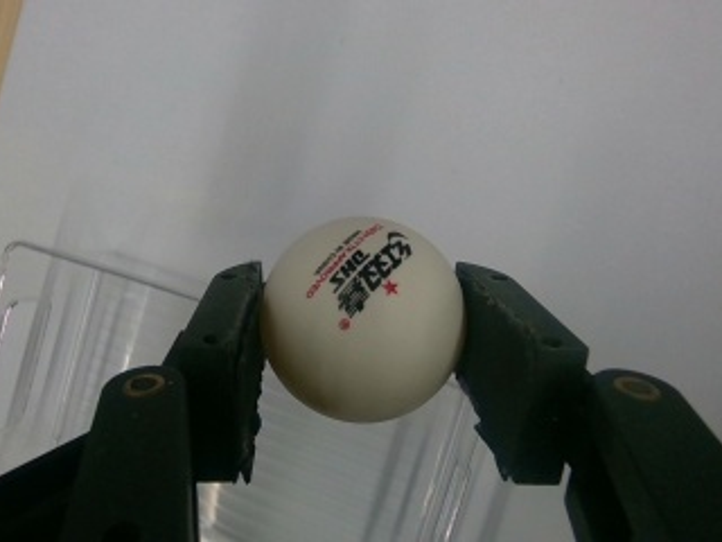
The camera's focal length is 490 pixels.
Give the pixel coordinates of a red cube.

This photo doesn't show any red cube.

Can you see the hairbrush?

Nope.

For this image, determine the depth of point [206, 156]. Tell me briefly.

Maybe 0.313 m.

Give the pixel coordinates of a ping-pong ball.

[362, 317]

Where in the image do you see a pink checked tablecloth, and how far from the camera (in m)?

I can't answer that: there isn't a pink checked tablecloth in the photo.

